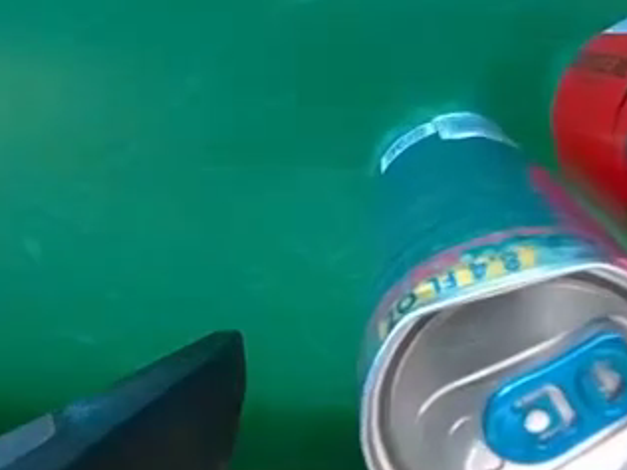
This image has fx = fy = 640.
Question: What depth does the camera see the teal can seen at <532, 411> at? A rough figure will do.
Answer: 97 millimeters

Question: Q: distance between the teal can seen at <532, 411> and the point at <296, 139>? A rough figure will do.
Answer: 139 millimeters

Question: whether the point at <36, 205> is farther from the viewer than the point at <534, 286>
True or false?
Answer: true

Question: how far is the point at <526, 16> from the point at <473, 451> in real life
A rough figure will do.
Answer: 146 millimeters

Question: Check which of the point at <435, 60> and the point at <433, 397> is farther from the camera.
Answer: the point at <435, 60>

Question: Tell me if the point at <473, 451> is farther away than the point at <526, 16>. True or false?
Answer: false

